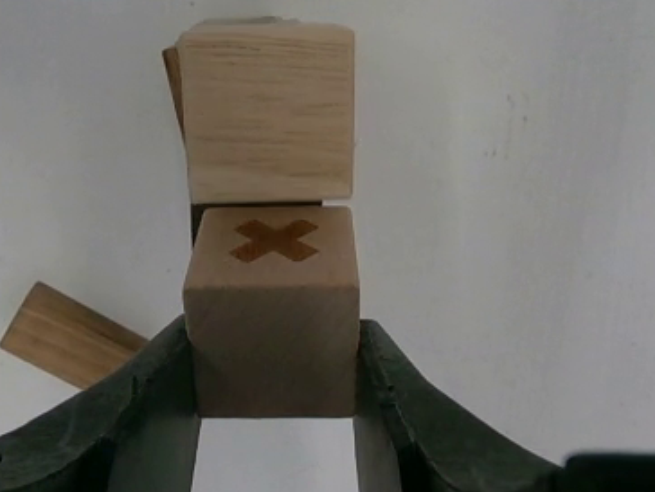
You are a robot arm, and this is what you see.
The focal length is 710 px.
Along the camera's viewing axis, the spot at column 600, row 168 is 31 cm out.
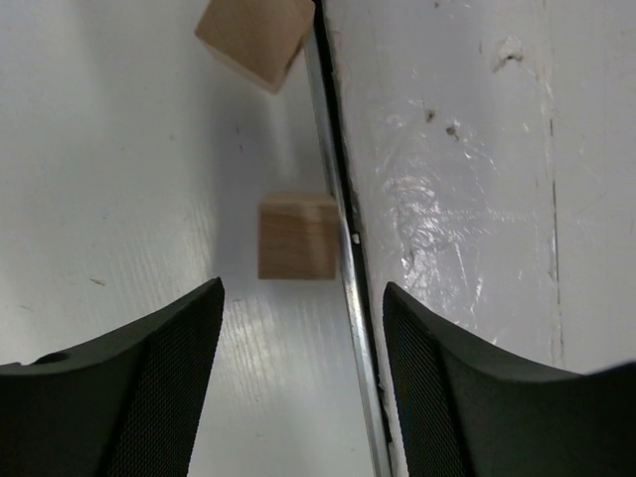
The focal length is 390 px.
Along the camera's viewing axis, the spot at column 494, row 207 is 17 cm out.
